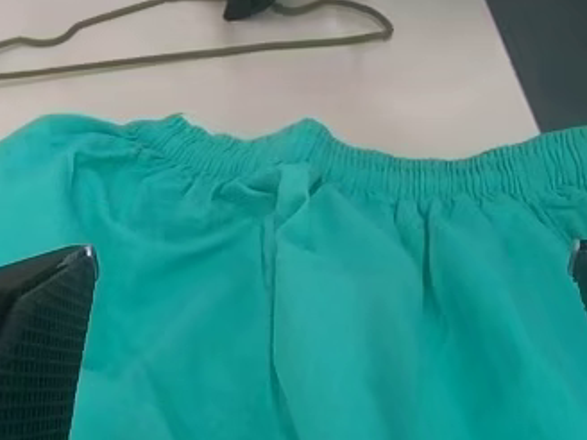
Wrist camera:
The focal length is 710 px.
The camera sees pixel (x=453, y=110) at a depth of 36 cm.
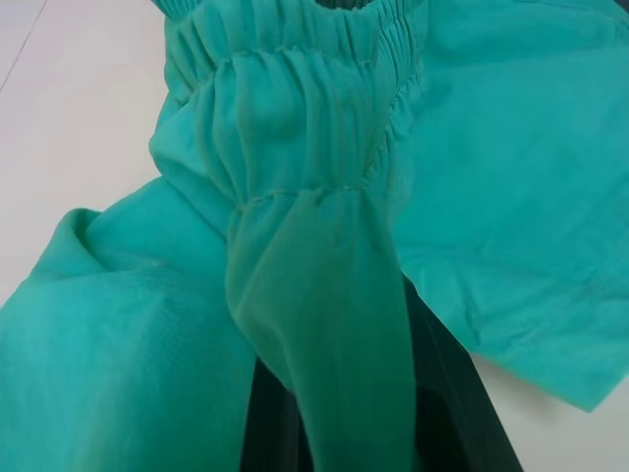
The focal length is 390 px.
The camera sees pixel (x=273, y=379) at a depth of 6 cm.
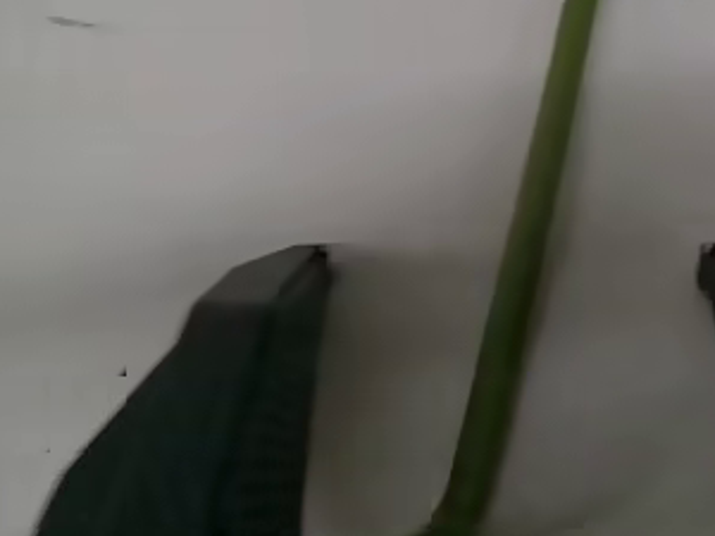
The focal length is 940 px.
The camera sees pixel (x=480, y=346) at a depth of 10 cm.
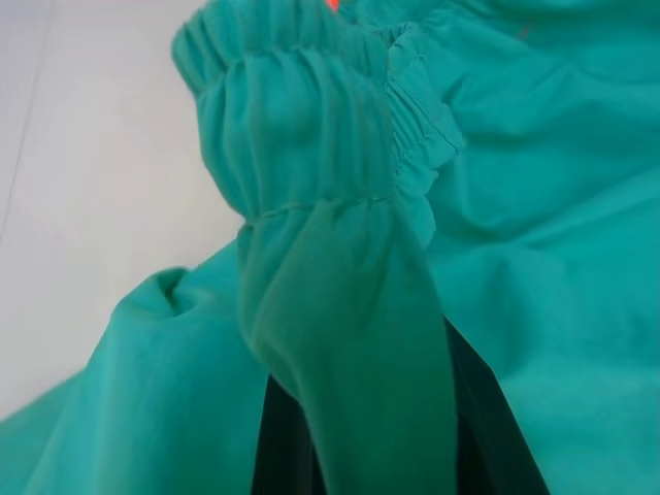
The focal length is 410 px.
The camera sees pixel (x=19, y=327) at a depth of 22 cm.
